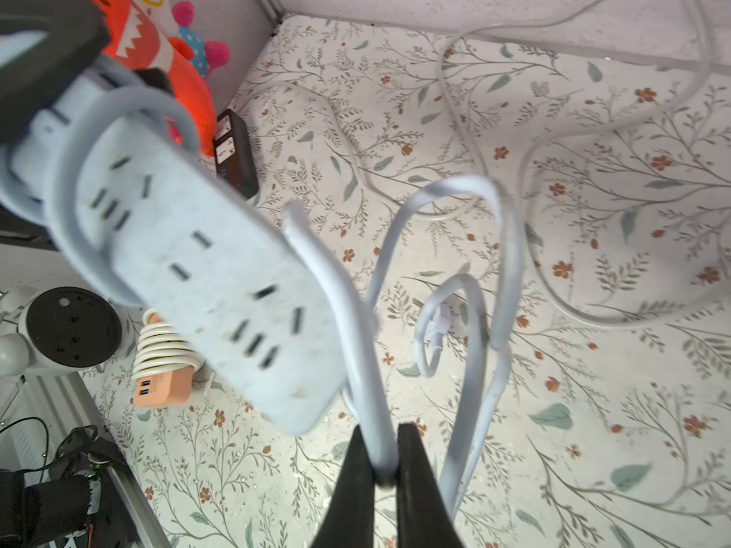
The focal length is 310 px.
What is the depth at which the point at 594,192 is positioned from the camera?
292mm

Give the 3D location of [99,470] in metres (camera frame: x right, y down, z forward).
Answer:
(-0.362, 0.251, 0.450)

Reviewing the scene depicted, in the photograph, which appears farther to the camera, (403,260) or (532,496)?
(403,260)

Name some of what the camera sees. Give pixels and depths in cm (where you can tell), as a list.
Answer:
- blue cord [330,266]
- strip [202,266]: 10.5 cm

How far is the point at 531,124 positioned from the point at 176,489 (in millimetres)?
593

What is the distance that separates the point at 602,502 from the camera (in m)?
0.231

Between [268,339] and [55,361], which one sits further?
[55,361]

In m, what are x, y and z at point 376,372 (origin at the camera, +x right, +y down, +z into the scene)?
(0.003, 0.024, 0.082)

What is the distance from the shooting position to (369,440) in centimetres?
7.8

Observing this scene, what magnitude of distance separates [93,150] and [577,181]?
370 millimetres

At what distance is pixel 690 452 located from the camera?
21.6 cm

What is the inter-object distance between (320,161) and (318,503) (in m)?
0.399

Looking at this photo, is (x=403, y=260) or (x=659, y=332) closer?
(x=659, y=332)

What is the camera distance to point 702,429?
21.7 cm

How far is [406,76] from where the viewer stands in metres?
0.436

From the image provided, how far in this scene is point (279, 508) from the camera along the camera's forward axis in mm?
339

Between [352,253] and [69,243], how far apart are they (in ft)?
0.962

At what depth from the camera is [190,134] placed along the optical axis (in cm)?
14.0
